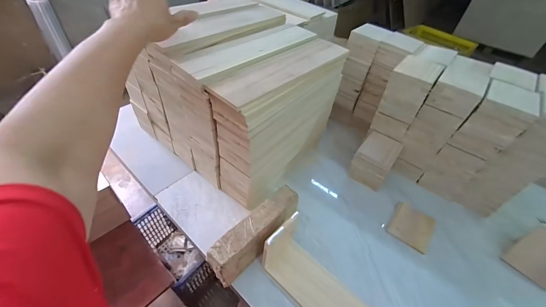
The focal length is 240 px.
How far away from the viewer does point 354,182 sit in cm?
69.0

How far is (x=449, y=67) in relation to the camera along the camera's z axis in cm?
58.5

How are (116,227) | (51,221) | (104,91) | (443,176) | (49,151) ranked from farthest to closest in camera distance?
(116,227)
(443,176)
(104,91)
(49,151)
(51,221)

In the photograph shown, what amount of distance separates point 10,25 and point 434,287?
8.548 feet

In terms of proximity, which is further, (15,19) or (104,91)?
(15,19)

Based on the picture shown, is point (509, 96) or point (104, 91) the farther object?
point (509, 96)

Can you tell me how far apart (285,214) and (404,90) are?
1.310ft

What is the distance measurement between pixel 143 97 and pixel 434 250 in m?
0.793

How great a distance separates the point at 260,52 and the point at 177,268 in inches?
41.05

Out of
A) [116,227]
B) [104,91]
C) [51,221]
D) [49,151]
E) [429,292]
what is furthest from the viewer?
[116,227]

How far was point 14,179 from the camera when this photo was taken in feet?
0.579

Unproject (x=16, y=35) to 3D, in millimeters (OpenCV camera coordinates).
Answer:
(-1749, -800, 1659)

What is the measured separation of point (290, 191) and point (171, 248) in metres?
0.938

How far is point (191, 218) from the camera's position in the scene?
0.574 m

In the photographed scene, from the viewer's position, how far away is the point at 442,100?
540mm

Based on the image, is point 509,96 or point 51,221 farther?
point 509,96

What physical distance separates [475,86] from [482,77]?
0.244 ft

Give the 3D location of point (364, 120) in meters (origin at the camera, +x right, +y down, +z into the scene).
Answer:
(0.310, -0.112, 0.827)

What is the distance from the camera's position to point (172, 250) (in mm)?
1187

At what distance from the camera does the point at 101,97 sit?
252 millimetres

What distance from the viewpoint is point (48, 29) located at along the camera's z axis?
1.627 metres

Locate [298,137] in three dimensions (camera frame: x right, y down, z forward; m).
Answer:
(0.064, -0.040, 0.607)

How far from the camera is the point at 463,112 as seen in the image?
528 mm
